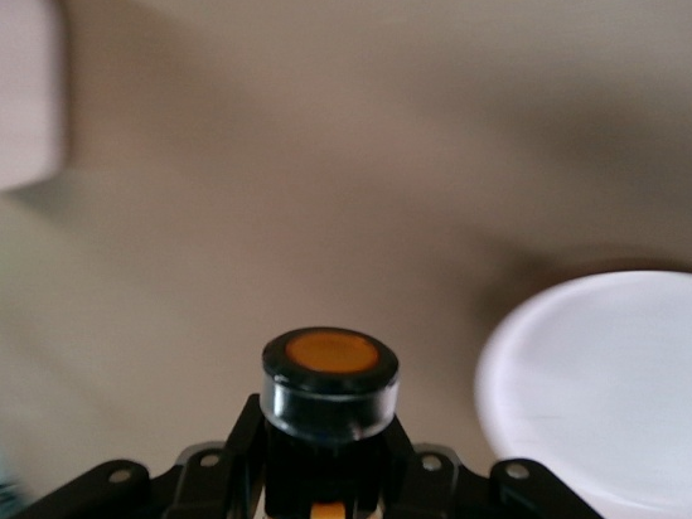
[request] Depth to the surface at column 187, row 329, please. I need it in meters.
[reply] 0.465
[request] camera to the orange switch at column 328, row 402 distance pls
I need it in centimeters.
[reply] 11.5
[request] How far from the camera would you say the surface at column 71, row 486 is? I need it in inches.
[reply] 4.3
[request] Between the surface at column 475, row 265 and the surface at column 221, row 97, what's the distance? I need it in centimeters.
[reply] 21.6
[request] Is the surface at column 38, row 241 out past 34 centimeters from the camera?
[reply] yes
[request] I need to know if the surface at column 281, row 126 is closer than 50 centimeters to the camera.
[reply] yes
